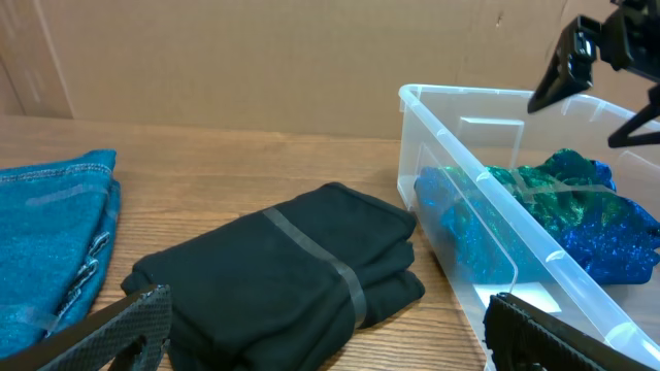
which way should the blue fabric near (58, 195) move sideways to be horizontally centered in the image? one word please.
right
To reach the blue fabric near (58, 195), which way would the container near (470, 129) need to slide across the image, right or left?
left
Could the fingertips reach the sparkly blue garment near (599, 225) only by traveling more than 8 inches in a straight line? Return a boolean.
true
